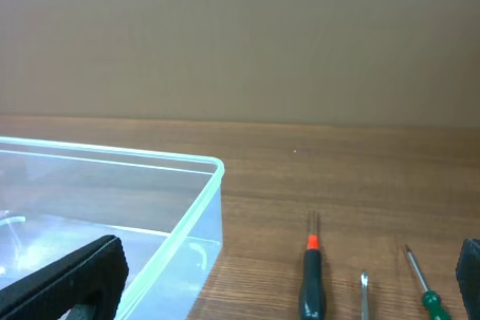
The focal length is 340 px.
Horizontally, the screwdriver near <430, 299> is offset from the gripper to the right.
Ignoring sideways offset, the screwdriver near <430, 299> is ahead of the fingertips along the tool axis by 0.130 metres.
The TCP, moving up or down in the tool frame to center on the screwdriver near <430, 299>, needs to go 0.178 metres down.
